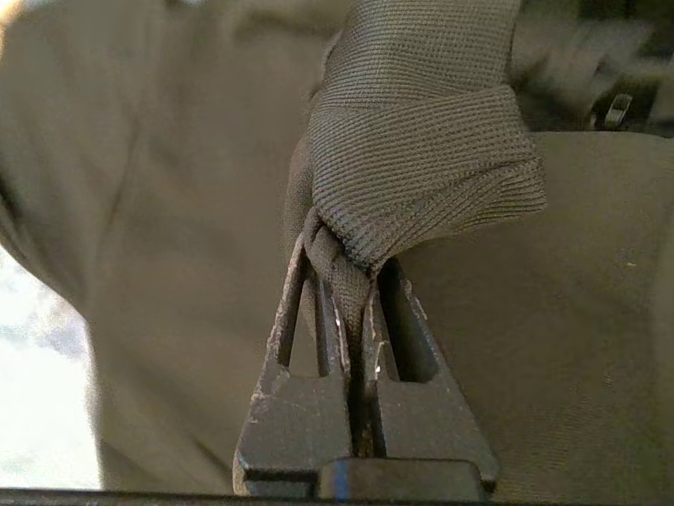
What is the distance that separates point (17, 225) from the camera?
27.3 centimetres

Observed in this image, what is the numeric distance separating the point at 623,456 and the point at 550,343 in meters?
0.057

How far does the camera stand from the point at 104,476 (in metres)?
0.272

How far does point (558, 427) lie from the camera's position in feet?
0.690

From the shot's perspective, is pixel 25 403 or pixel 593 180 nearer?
pixel 593 180

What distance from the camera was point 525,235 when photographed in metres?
0.216

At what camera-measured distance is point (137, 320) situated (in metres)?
0.262

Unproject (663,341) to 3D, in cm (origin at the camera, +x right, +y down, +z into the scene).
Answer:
(14.3, 3.9, 20.9)

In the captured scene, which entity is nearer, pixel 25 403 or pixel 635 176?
pixel 635 176

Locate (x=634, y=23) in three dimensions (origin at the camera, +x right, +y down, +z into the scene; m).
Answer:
(0.127, -0.099, 0.204)

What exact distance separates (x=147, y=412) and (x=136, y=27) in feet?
0.739

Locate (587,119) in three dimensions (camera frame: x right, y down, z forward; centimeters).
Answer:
(11.4, -6.1, 21.6)

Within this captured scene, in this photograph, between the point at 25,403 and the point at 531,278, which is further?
the point at 25,403

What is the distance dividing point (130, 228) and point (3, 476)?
20.7 cm

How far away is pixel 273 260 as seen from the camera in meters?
0.243

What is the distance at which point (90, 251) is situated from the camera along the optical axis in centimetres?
25.9

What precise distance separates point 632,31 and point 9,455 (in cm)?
43.3

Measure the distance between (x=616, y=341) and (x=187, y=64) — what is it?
25.4cm

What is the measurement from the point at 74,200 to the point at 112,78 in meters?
0.075

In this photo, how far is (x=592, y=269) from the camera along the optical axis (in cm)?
21.3

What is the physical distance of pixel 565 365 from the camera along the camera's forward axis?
0.698ft
